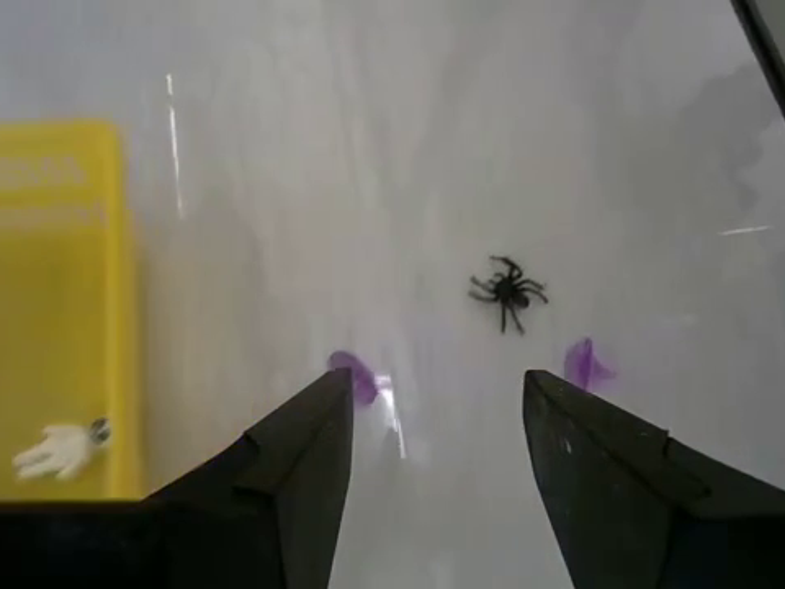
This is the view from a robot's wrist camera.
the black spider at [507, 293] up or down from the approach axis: down
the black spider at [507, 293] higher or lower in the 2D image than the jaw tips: higher
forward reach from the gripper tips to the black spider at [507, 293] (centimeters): 12.0
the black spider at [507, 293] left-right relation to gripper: right
